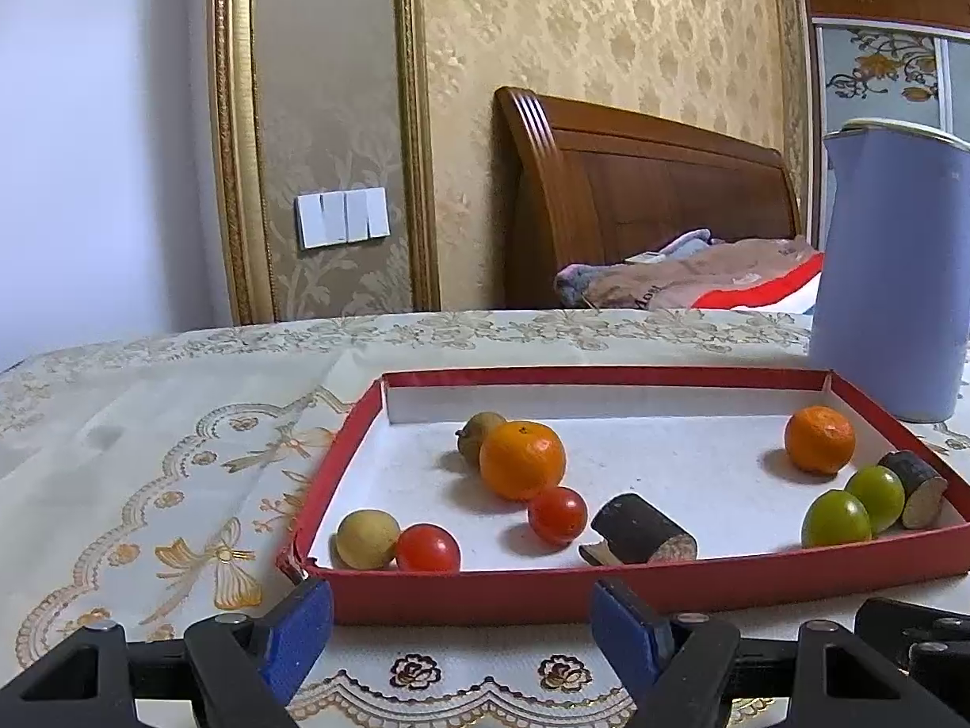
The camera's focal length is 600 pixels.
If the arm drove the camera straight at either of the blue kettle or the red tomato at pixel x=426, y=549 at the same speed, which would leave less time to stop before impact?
the red tomato
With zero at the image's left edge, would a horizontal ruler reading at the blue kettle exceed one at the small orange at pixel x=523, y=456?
yes
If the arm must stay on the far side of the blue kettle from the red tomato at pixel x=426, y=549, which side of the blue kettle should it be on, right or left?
right
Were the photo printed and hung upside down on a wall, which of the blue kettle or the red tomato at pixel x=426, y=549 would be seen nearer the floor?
the blue kettle
